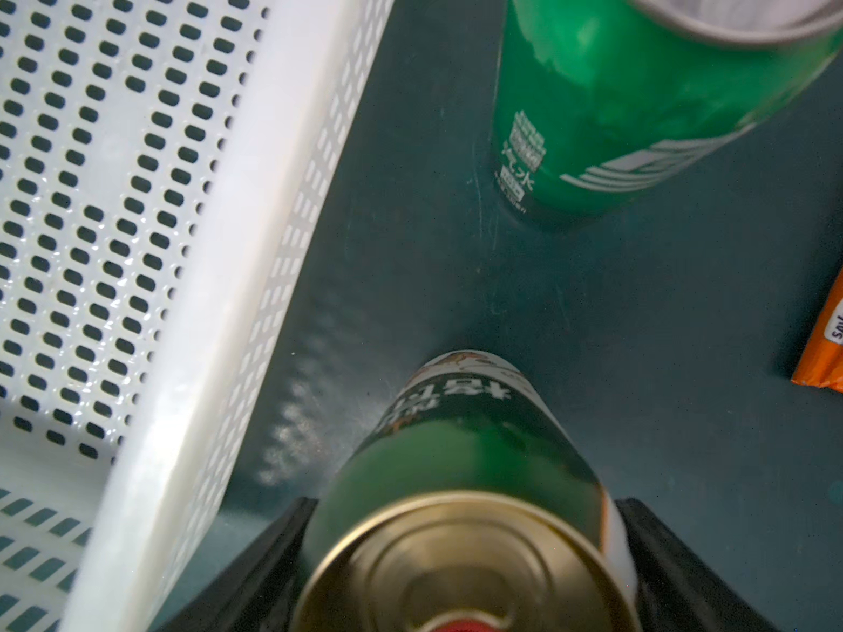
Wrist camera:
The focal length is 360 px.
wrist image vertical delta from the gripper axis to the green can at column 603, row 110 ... up by 3.5 inches
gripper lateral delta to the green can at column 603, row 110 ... right by 1.1 inches
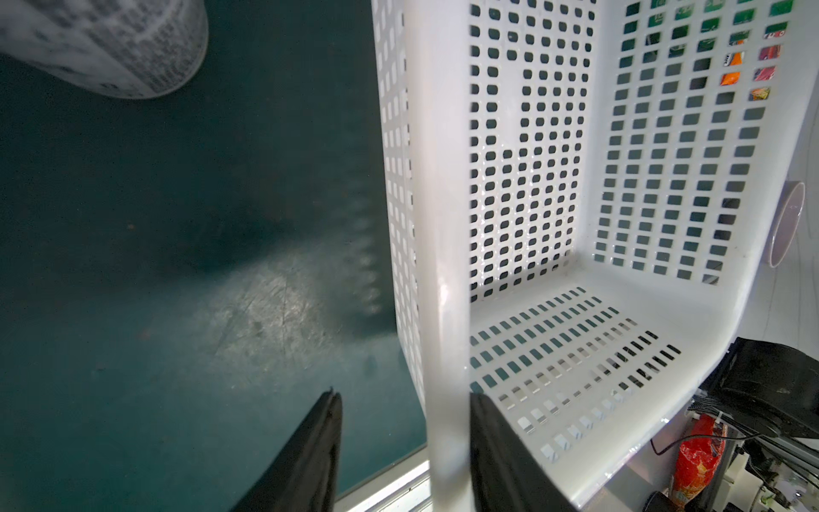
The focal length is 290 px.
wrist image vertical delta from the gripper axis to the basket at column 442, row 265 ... up by 2.3 inches
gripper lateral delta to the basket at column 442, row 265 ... right by 0.3 inches
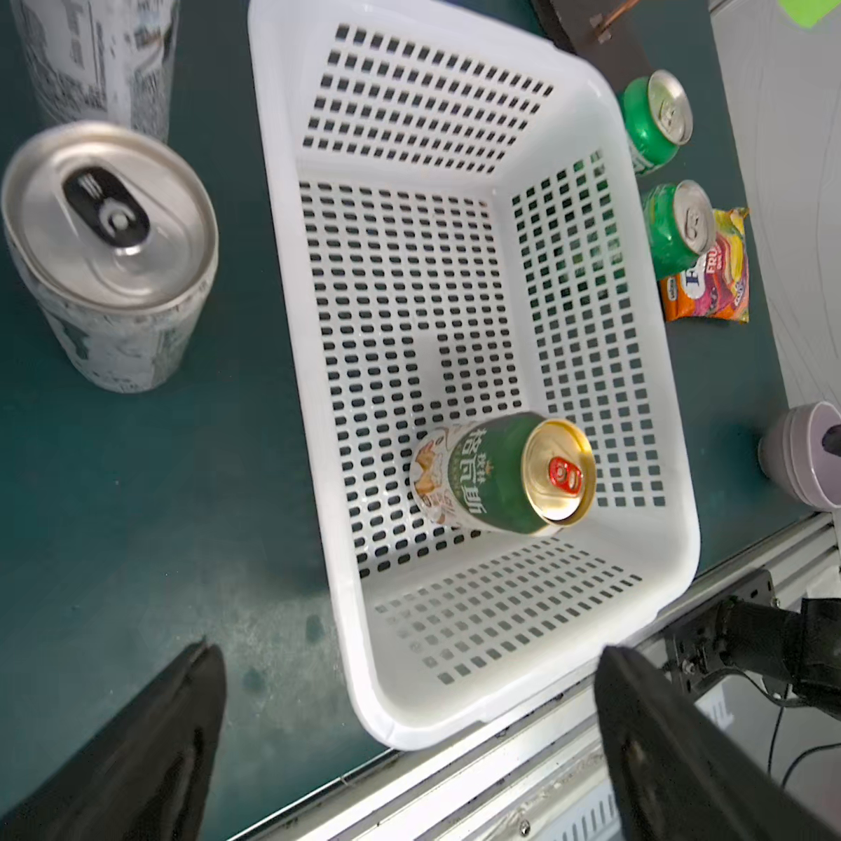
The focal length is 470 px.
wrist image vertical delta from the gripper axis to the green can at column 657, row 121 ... up by 4.3 inches
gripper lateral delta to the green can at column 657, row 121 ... right by 6.9 inches
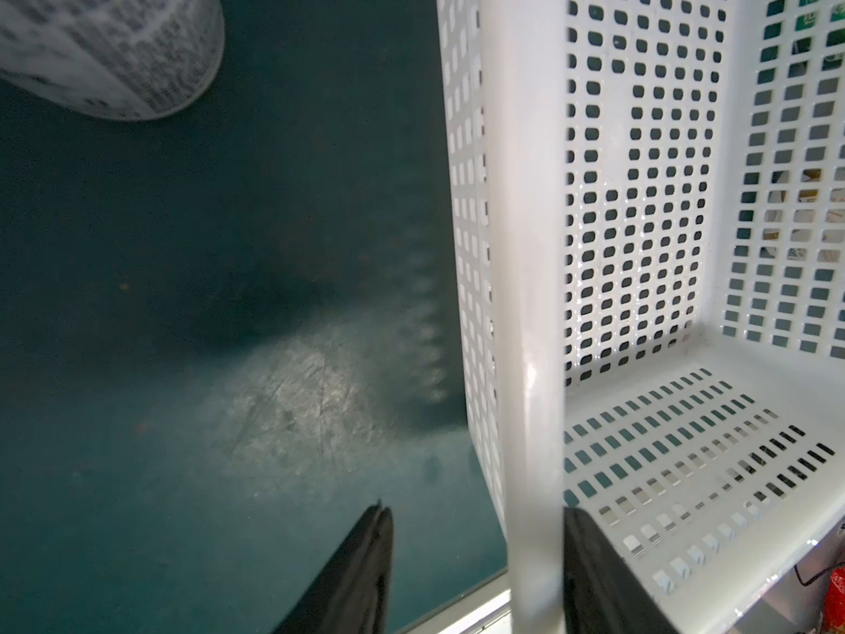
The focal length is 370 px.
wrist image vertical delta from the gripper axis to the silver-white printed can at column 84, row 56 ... up by 3.9 inches
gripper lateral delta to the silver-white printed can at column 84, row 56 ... left by 2.9 inches
